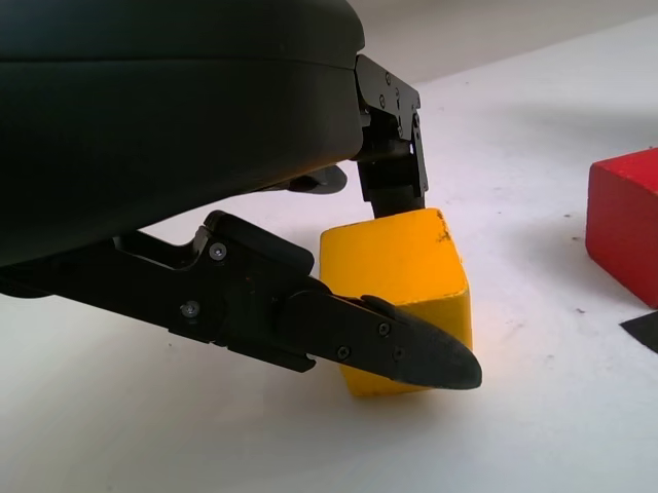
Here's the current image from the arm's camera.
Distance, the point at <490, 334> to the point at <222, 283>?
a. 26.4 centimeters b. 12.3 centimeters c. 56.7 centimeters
b
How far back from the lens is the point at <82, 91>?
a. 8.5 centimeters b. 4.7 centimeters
b
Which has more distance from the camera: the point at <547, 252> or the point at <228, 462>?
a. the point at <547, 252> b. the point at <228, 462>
a
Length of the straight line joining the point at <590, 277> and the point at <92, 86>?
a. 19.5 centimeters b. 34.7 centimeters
a
